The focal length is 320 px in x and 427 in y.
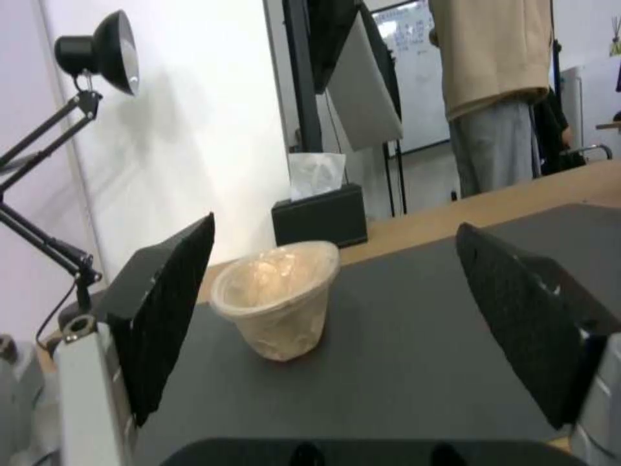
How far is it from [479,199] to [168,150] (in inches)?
31.13

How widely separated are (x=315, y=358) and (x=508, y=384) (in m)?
0.174

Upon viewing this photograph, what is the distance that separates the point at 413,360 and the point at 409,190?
2799 millimetres

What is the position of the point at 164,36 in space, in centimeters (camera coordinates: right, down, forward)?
(-36.6, -36.8, 78.4)

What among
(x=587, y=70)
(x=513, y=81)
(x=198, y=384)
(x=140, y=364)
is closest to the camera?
(x=140, y=364)

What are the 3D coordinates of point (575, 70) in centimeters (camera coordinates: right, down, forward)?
(249.7, -114.3, 294.1)

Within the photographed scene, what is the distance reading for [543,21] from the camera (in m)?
1.074

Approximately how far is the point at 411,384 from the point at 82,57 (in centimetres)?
73.2

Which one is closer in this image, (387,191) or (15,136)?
(15,136)

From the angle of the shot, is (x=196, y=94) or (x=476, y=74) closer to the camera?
(x=196, y=94)

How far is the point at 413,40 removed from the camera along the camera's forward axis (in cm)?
267.9

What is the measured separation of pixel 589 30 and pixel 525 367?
4047 mm

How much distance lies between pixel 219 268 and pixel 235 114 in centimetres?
29.9

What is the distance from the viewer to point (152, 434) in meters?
0.283

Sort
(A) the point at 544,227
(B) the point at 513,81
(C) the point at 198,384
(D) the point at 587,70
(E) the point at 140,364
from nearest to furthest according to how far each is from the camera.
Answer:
(E) the point at 140,364, (C) the point at 198,384, (A) the point at 544,227, (B) the point at 513,81, (D) the point at 587,70

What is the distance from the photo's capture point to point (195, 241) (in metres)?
0.112

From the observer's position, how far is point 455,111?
1232 mm

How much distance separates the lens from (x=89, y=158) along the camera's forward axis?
81.3 centimetres

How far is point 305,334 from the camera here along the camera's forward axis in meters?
0.322

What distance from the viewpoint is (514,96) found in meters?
1.111

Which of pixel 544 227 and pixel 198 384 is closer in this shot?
pixel 198 384

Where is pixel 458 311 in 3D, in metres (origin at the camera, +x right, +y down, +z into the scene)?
(0.164, 0.066, 0.347)

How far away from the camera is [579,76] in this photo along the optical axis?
2946 mm
